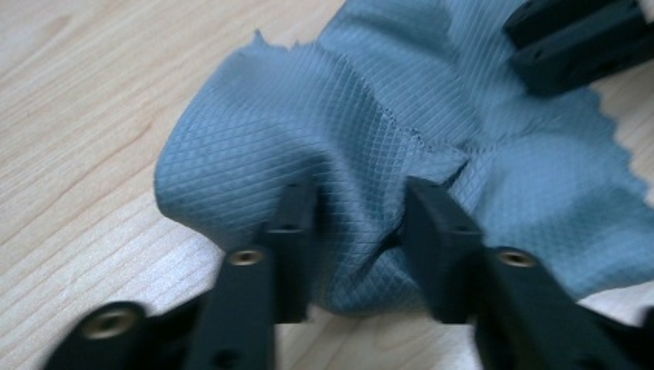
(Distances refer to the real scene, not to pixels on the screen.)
What is the distance between the spot at column 10, row 233 and the spot at column 247, row 205, measured point to point?
116 mm
Depth reading at the spot at column 247, row 205?
87 mm
Please tell me whether the spot at column 605, row 88 or the cloth at column 309, row 100 is farther from the camera.
the spot at column 605, row 88
